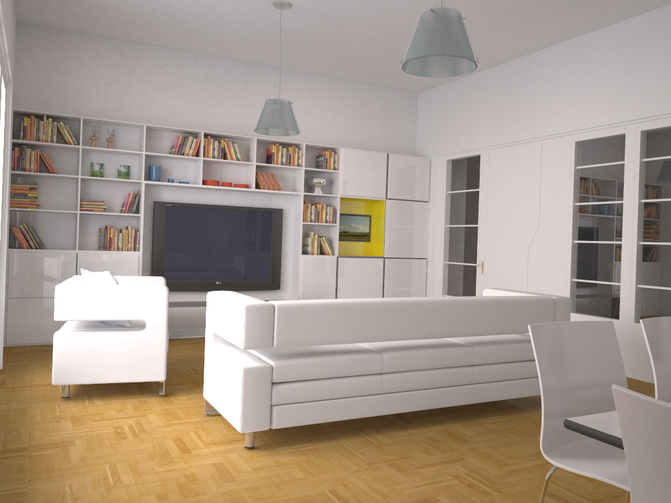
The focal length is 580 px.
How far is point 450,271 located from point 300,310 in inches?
214

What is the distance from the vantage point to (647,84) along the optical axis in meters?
5.51

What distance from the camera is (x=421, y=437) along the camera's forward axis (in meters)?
3.65

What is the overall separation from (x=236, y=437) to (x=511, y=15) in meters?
4.68

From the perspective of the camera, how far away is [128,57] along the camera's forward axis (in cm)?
692

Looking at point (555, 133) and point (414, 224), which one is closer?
point (555, 133)

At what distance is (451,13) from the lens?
3.26 meters

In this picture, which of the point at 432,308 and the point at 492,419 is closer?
the point at 432,308

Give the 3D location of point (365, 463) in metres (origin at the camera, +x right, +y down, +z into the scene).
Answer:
(0.17, 1.24, 3.20)

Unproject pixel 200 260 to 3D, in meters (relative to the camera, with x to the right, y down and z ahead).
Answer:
(-1.67, 0.27, 7.18)

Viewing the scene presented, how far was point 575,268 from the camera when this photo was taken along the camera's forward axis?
624 cm

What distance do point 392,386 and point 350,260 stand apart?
4245 mm

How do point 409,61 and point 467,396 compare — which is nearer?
point 409,61

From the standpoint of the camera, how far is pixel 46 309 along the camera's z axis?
20.4 feet

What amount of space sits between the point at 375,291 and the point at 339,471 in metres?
5.07

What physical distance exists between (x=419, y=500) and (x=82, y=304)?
2.72m

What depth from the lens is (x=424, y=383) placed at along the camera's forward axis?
383cm

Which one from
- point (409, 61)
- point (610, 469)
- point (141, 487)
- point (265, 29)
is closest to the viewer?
point (610, 469)

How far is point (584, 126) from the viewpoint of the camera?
6.11m

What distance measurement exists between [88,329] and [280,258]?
11.6 feet

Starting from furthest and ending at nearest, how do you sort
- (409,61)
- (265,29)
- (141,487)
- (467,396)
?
(265,29) → (467,396) → (409,61) → (141,487)

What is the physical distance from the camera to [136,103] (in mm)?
6971

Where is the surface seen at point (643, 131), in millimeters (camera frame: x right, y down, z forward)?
(2954, -1038, 5579)
